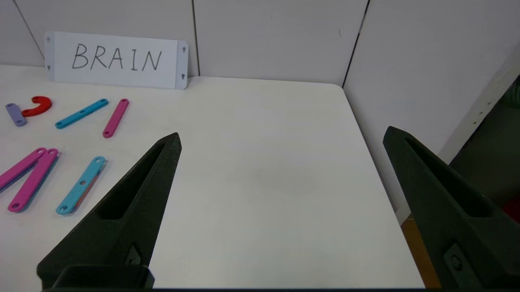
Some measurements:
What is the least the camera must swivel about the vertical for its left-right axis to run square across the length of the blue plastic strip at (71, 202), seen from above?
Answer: 1°
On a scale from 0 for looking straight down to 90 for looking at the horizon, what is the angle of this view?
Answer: 47°
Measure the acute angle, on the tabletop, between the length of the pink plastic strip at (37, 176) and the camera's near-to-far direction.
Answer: 8°
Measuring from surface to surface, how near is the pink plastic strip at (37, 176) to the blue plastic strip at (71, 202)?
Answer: 0.05 m
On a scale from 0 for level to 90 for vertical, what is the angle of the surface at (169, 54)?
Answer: 51°
